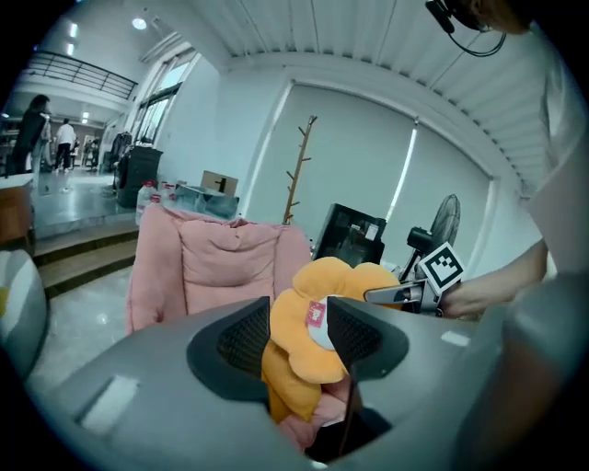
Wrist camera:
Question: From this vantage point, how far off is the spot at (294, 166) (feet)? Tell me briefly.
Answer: Maybe 5.1 ft.

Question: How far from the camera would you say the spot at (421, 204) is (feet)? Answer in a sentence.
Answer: It's roughly 4.5 ft from the lens.

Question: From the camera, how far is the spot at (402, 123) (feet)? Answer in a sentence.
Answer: That's 4.0 ft.

